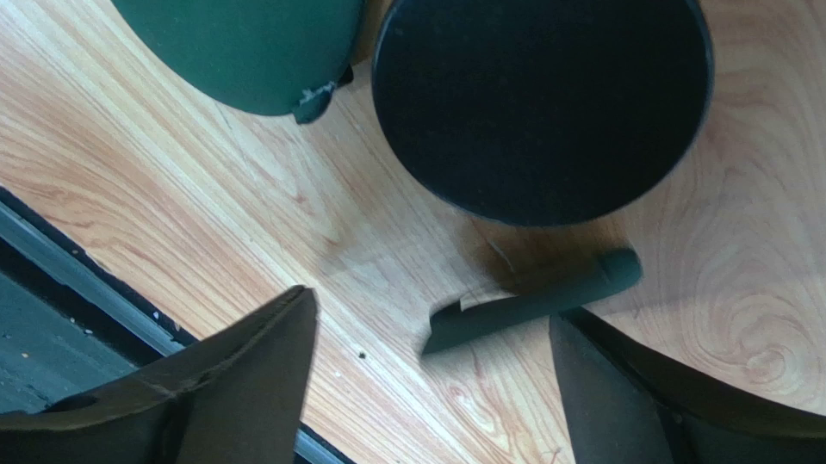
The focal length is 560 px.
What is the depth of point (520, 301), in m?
0.142
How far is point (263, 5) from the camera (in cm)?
9.8
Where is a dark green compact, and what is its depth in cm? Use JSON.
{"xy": [241, 4], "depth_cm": 9.8}
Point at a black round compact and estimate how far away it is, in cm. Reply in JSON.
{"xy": [543, 60], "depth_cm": 7.0}
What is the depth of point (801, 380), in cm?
15.3
